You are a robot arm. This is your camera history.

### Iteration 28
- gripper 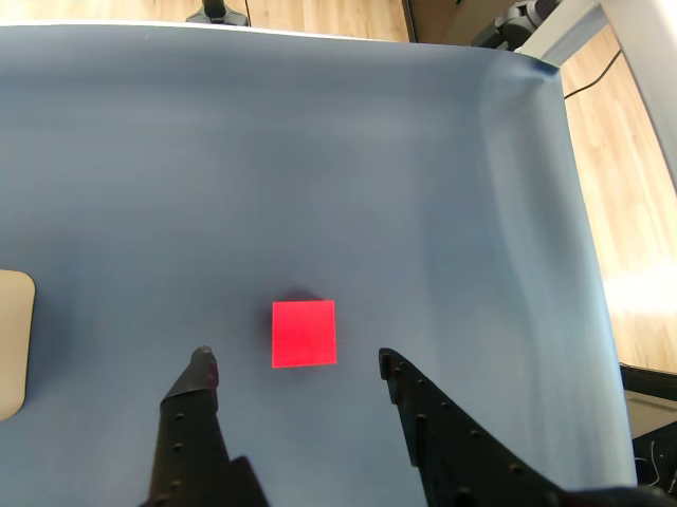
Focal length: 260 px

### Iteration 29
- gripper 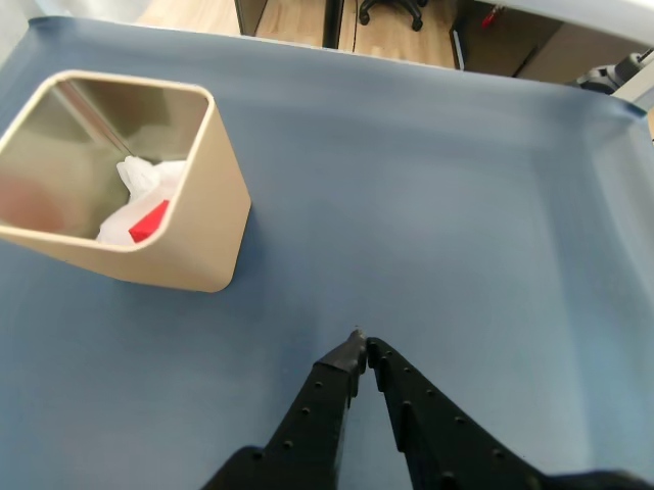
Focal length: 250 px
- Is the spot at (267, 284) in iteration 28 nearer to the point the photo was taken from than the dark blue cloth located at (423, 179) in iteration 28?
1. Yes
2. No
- 1.
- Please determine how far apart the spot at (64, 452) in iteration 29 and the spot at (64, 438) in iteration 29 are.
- 0.8 centimetres.
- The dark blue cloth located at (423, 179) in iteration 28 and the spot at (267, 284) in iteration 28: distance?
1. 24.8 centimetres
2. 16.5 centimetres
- 2.
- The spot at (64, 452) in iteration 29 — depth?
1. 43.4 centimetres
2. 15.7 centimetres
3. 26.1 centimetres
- 2.
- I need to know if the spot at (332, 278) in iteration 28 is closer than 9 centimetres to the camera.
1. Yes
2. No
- 2.
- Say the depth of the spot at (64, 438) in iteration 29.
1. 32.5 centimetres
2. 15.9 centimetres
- 2.
